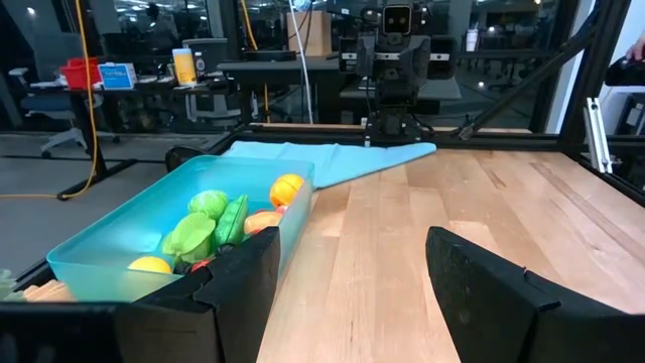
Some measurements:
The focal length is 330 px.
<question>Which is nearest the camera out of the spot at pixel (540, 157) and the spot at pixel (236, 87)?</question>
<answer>spot at pixel (540, 157)</answer>
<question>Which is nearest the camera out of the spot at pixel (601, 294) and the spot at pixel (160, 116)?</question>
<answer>spot at pixel (601, 294)</answer>
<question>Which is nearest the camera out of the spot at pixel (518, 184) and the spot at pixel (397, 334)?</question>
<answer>spot at pixel (397, 334)</answer>
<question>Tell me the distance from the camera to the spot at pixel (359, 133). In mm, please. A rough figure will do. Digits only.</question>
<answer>759</answer>
